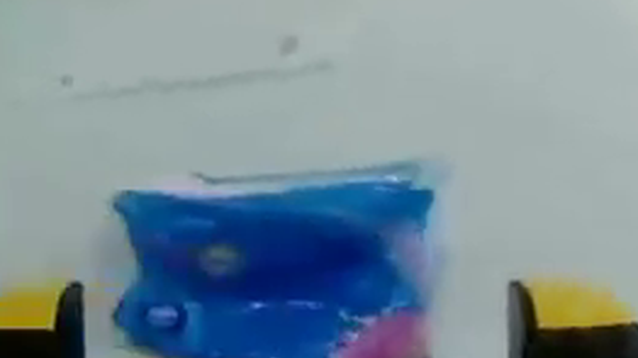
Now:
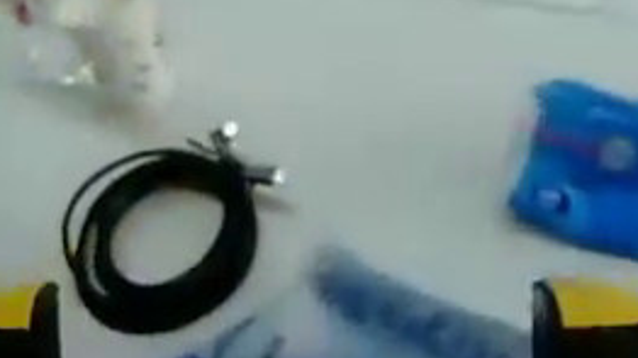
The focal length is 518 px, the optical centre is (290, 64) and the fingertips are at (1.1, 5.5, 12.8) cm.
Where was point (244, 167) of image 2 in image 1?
out of view
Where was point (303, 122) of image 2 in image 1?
out of view
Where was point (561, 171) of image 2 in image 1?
[173, 284]
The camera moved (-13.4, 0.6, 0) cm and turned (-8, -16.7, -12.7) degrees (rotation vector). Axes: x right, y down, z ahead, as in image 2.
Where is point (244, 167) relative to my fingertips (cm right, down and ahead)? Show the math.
Match in image 1: out of view, so can't triangulate
Estimated depth ≈ 26.9 cm
Right of the camera = (x - centre x) * depth / focal length = (244 - 290) * 26.9 / 518 = -2.4 cm
Down from the camera = (y - centre y) * depth / focal length = (167 - 64) * 26.9 / 518 = 5.3 cm
From the fingertips = (right, down, depth) - fingertips = (-2.4, 5.3, 26.9) - (1.1, 5.5, 12.8) = (-3.5, -0.2, 14.1) cm
Is that point where the fingertips would close? no
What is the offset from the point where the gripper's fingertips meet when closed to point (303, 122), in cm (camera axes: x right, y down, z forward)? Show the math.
Match in image 1: out of view, so can't triangulate
Estimated depth ≈ 31.5 cm
Right of the camera = (x - centre x) * depth / focal length = (303 - 290) * 31.5 / 518 = 0.8 cm
Down from the camera = (y - centre y) * depth / focal length = (122 - 64) * 31.5 / 518 = 3.5 cm
From the fingertips = (right, down, depth) - fingertips = (0.8, 3.5, 31.5) - (1.1, 5.5, 12.8) = (-0.3, -2.0, 18.7) cm
Is that point where the fingertips would close? no
